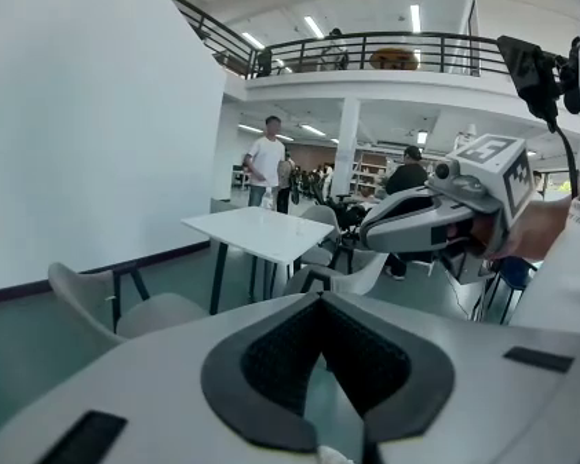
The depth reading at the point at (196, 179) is 2.07 meters.
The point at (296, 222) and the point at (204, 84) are 1.69 meters apart.
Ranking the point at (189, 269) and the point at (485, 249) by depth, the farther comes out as the point at (189, 269).
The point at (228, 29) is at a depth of 2.85 meters.
